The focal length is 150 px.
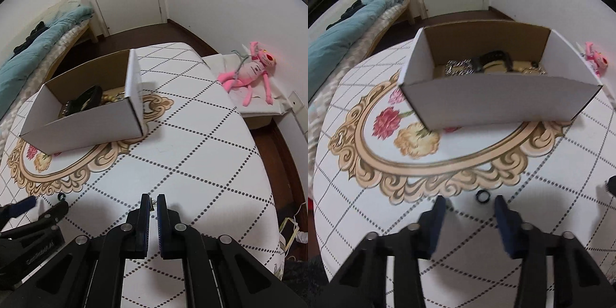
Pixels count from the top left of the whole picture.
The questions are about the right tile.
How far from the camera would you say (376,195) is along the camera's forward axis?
13.6cm

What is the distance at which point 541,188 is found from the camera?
122 mm

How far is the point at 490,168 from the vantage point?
0.13 m

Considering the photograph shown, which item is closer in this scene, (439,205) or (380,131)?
(439,205)

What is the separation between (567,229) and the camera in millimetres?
104

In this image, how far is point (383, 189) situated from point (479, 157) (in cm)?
10.7

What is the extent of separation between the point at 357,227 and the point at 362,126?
136 mm

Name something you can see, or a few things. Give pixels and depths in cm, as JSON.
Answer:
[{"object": "patterned desk", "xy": [551, 190], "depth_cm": 12.0}]

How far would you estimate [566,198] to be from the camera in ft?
0.38

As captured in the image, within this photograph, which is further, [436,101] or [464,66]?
[464,66]

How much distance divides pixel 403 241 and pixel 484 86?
4.35 inches

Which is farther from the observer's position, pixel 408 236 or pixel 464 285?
pixel 464 285

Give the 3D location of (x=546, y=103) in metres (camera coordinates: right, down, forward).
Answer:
(0.077, -0.048, 0.112)

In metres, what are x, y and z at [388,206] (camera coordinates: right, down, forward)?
(-0.077, 0.053, 0.130)

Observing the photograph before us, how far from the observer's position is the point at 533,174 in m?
0.13

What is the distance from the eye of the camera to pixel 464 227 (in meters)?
0.12

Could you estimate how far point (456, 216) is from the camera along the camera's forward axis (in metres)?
0.12

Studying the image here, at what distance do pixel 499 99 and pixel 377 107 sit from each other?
16.9cm
